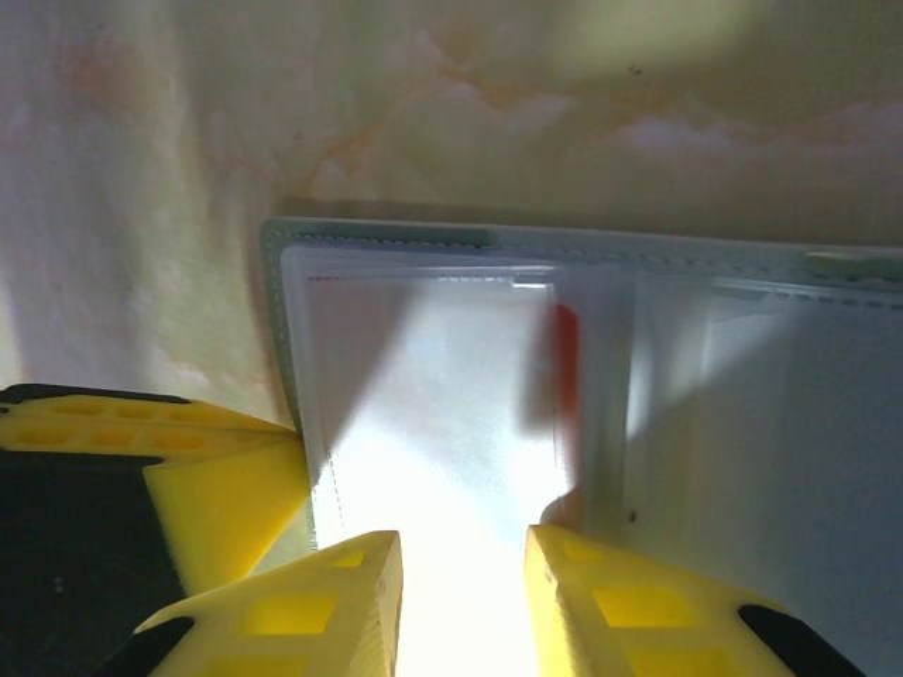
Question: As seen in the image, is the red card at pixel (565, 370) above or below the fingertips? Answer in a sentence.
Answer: The red card at pixel (565, 370) appears above the fingertips in the image.

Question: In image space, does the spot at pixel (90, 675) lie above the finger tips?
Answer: No.

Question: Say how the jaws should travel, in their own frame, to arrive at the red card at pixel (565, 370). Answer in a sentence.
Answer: To bring the fingertips to the red card at pixel (565, 370), the gripper must move 1.5 centimetres right, 3.3 centimetres up and 0.5 centimetres forward.

